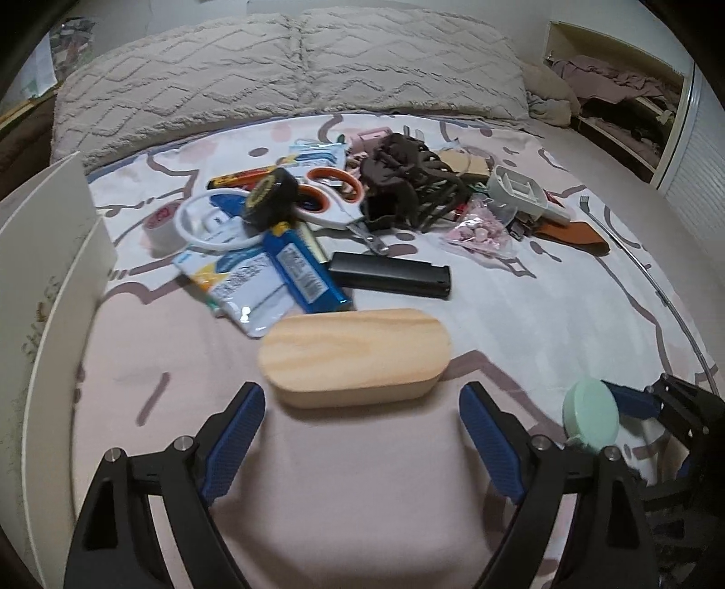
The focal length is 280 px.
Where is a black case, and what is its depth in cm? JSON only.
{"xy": [353, 271], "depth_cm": 16.7}
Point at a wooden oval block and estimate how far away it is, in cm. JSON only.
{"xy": [389, 354], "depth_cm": 11.6}
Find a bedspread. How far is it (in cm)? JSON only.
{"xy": [379, 495], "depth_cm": 9.9}
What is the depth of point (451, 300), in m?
0.17
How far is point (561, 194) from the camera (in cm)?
29.4
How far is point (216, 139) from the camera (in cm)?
28.5
